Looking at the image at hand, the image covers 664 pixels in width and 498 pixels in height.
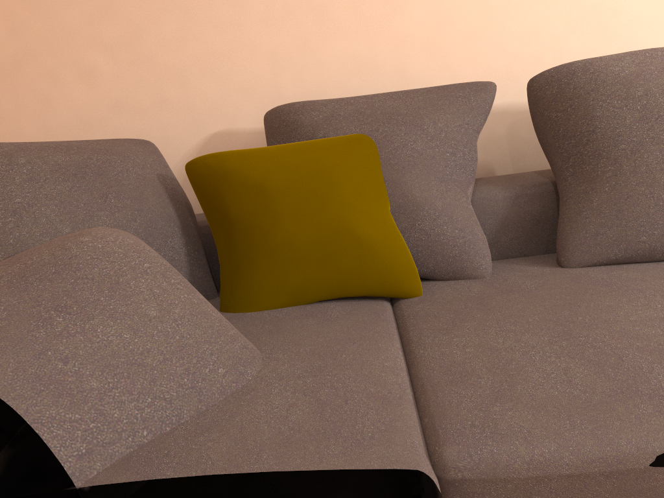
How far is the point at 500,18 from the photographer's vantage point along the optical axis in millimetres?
2059

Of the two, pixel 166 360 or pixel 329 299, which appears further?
pixel 329 299

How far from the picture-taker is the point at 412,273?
1.56 m

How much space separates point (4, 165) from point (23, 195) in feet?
0.36

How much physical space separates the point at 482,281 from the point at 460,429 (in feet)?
2.31

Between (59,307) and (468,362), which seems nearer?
(59,307)

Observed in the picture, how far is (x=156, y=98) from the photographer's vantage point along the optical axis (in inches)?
84.7

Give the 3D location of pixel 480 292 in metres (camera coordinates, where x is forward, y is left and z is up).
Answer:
(1.50, -0.39, -0.11)

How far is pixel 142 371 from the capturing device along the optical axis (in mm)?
1007

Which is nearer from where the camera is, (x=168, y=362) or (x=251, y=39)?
(x=168, y=362)

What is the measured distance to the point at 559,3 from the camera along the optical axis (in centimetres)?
204

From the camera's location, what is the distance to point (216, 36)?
82.2 inches

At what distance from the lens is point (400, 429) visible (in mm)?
968

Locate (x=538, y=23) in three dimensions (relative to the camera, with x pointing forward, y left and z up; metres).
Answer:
(2.06, -0.74, 0.81)

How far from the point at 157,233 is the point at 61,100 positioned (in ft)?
3.05

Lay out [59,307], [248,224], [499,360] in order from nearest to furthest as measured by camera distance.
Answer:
[59,307] → [499,360] → [248,224]

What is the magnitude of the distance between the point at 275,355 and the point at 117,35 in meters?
1.48

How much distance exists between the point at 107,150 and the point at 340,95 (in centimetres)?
87

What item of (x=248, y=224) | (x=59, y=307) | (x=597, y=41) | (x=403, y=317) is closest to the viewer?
(x=59, y=307)

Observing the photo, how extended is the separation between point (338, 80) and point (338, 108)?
0.35 metres

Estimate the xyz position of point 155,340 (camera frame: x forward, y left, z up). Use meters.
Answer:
(1.05, 0.32, -0.17)

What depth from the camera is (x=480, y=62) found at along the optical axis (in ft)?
6.89

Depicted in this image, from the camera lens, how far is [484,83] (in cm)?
181
